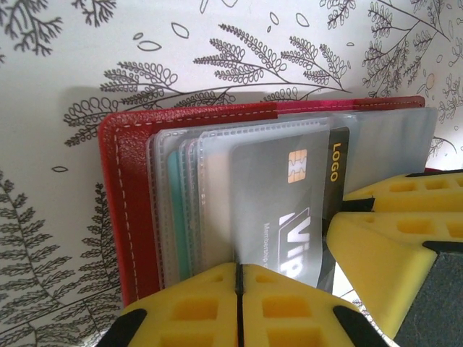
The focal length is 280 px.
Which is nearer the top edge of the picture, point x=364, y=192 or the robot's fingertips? point x=364, y=192
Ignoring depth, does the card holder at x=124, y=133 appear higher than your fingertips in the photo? yes
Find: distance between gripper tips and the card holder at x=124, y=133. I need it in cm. 5.8 cm
